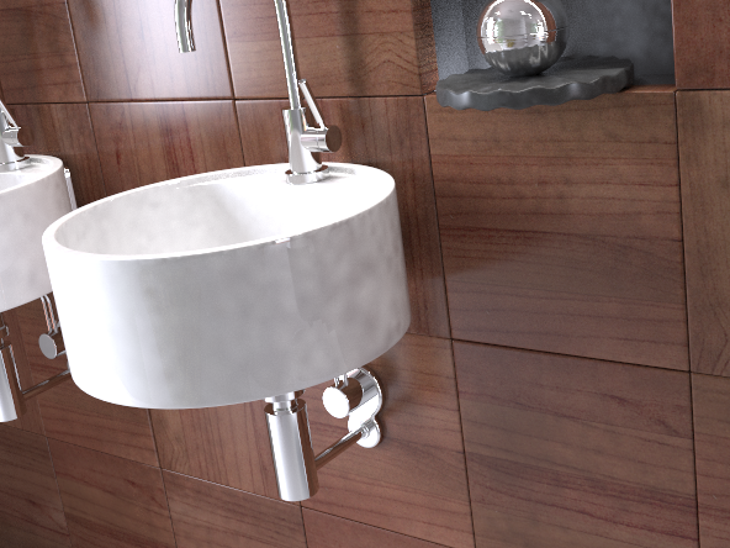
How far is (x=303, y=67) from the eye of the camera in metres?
1.42

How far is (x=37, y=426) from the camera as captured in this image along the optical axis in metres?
2.09

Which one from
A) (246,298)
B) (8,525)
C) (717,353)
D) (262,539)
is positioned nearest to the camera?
(246,298)

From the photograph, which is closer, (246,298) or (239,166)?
(246,298)

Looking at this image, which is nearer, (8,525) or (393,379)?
(393,379)

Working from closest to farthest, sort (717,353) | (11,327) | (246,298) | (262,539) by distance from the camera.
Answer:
(246,298), (717,353), (262,539), (11,327)

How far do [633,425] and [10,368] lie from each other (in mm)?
1021

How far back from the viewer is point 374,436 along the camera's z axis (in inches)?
60.6

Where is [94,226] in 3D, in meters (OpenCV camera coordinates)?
(-0.34, -0.06, 1.38)

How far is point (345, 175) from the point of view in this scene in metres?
1.40

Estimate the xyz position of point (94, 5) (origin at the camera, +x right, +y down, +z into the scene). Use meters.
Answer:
(-0.40, -0.40, 1.62)

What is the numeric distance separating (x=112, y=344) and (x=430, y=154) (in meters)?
0.45

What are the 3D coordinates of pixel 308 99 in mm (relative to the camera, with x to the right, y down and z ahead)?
(-68, -213, 1326)

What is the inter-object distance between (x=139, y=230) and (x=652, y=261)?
659 millimetres

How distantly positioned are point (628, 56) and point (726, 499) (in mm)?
520

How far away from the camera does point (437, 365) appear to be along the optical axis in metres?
1.44

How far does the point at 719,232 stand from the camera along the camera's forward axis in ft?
3.78

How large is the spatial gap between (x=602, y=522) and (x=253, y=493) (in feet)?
2.03

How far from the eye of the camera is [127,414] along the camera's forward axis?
1894 millimetres

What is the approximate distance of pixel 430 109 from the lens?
132 cm

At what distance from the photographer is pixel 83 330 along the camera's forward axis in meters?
1.18

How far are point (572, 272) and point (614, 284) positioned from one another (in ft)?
0.17

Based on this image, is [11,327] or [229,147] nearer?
[229,147]
